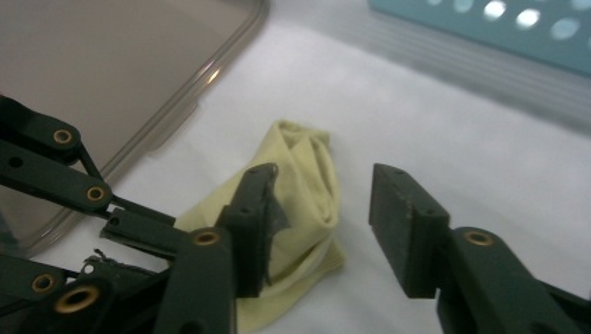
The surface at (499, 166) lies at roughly 5.4 in from the camera.
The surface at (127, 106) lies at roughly 8.0 in from the camera.
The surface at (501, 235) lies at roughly 4.9 in from the camera.
